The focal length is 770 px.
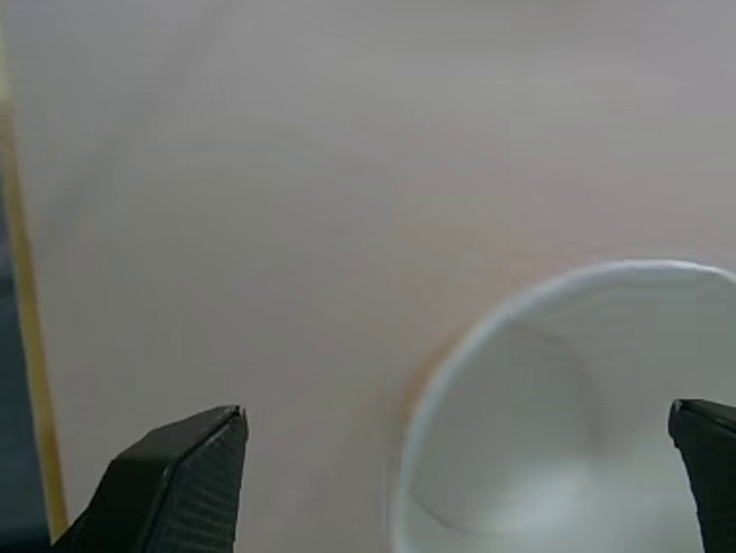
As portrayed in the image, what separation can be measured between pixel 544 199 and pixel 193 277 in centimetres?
9.2

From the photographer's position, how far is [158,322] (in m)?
0.189

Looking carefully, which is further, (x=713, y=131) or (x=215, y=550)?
(x=713, y=131)

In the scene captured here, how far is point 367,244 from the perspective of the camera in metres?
0.196

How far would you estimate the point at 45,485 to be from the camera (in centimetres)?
18.7

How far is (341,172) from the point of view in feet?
0.642

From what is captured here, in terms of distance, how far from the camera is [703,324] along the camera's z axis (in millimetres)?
120

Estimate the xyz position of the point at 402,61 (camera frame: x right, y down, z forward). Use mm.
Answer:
(9, -54, 199)

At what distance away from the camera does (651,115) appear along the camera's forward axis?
20.6cm

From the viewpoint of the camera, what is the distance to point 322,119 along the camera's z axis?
7.71 inches

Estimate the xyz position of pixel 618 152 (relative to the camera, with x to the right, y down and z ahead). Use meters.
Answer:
(0.066, -0.032, 0.205)

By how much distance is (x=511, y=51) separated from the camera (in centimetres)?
20.2

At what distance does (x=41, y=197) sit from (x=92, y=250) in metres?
0.017

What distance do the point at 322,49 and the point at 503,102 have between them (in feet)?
0.157

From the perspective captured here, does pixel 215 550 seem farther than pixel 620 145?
No

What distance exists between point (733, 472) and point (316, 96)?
140mm

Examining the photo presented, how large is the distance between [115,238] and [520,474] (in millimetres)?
113

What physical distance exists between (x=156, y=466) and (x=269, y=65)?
13.8cm

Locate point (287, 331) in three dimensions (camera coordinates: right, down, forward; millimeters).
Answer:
(-20, 14, 192)

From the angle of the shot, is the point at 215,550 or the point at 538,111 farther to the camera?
the point at 538,111

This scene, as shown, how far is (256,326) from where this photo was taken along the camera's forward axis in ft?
0.627
